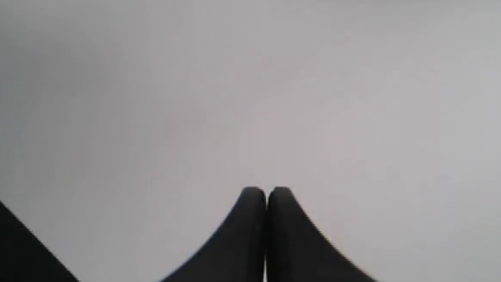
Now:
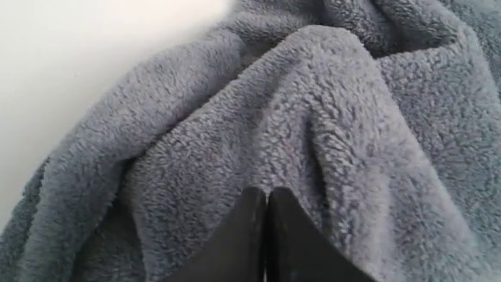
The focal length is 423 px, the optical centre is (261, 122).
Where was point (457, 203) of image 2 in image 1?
out of view
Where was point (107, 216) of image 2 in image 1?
out of view
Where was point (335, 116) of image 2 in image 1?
out of view
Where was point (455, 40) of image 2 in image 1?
out of view
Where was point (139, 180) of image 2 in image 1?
out of view
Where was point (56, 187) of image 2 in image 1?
out of view
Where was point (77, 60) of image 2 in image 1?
out of view
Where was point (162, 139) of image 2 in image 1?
out of view
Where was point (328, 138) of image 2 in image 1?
out of view
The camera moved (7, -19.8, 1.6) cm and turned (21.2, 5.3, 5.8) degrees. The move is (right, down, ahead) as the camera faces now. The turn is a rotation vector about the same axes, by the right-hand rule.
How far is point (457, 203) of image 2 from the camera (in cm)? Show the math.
Match in image 1: out of view, so can't triangulate
Estimated depth ~ 16.1 cm
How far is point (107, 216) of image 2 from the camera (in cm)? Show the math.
Match in image 1: out of view, so can't triangulate
Estimated depth ~ 17.7 cm
